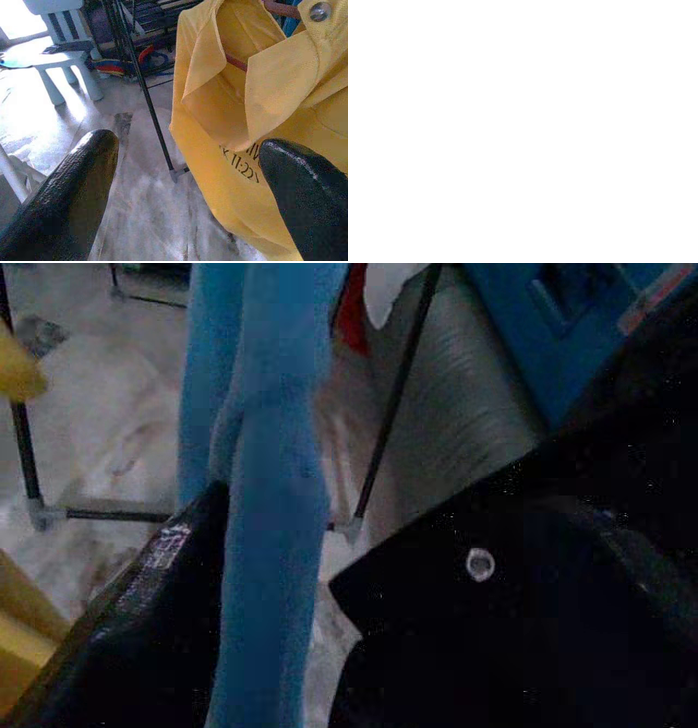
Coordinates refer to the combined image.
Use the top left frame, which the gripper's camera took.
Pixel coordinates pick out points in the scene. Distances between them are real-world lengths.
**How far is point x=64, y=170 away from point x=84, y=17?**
1459mm.

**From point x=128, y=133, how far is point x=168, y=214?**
475mm.

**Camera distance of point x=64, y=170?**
67mm.

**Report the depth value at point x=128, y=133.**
1119mm.

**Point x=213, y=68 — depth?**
223mm.

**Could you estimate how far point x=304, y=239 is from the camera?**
70mm.

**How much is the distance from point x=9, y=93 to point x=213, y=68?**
1758mm.

